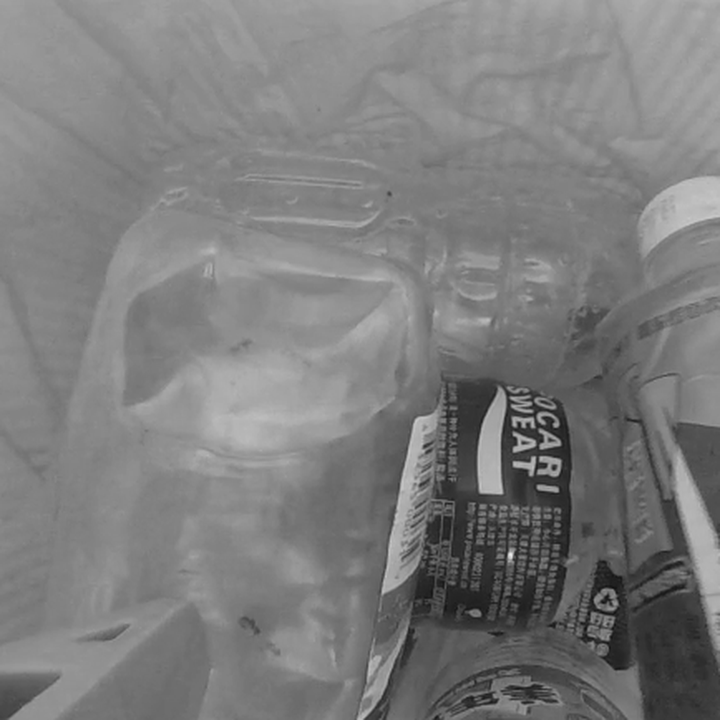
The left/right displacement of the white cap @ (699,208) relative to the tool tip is 56 mm to the right.
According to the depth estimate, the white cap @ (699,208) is 152 mm from the camera.
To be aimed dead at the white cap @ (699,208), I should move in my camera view up.
